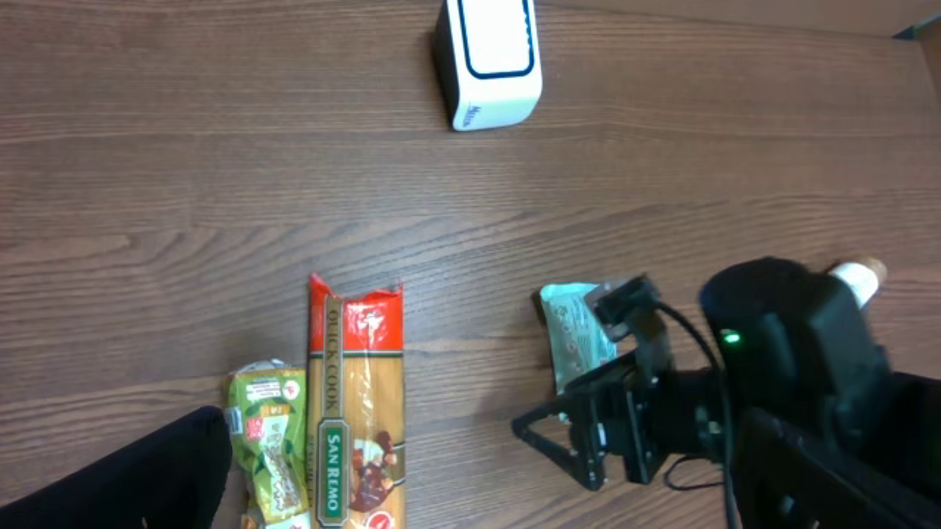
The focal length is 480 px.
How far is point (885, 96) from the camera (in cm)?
73.7
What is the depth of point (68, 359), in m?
0.363
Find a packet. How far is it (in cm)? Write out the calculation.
Location: (358, 344)
Edges: (309, 401), (403, 401)
Size in pixels = 403 − 309 = 94 px
Real size ≈ 7.5 cm
Distance = focal length × real size / size in pixels = 480 × 7.5 / 94 = 38.3 cm
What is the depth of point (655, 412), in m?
0.317
